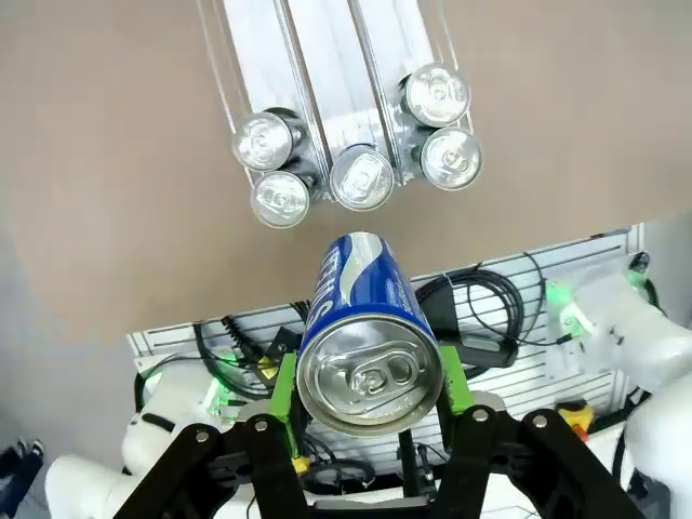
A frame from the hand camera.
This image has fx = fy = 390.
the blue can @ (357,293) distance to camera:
14.0 centimetres.
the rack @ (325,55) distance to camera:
39.3 centimetres.
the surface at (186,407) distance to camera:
61.9 centimetres.
